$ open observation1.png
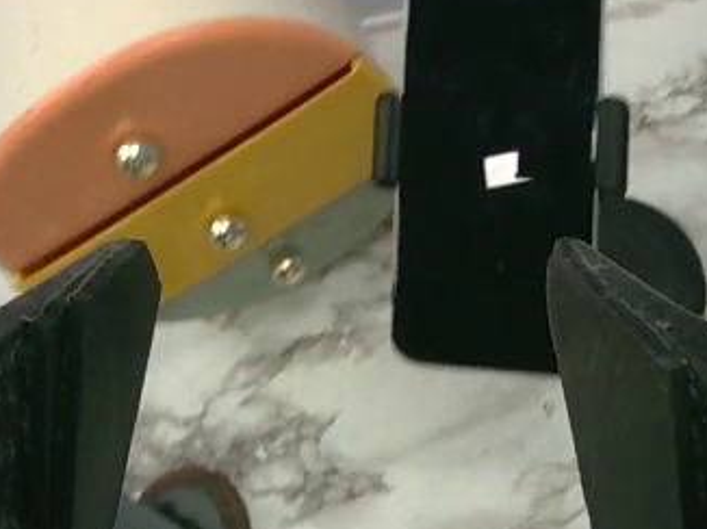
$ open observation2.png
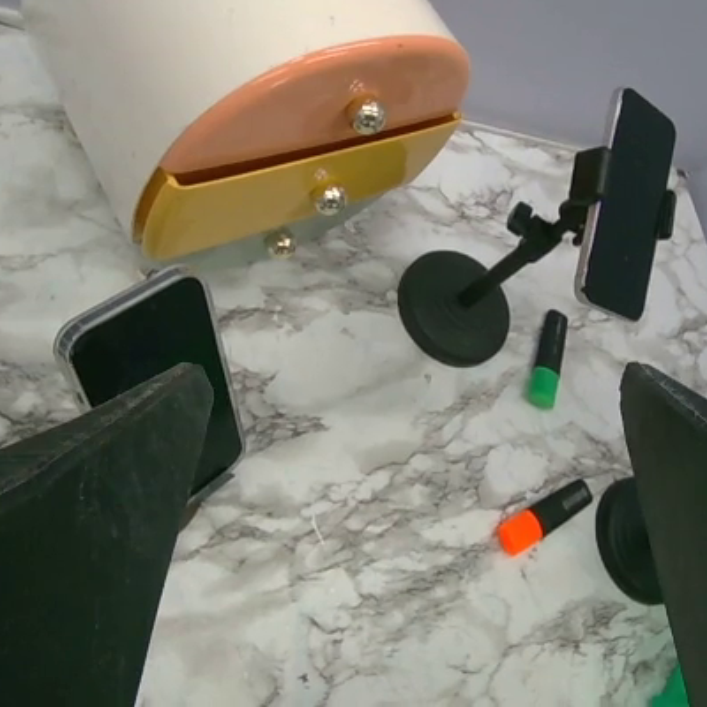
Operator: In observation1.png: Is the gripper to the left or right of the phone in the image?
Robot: left
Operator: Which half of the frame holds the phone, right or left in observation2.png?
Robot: right
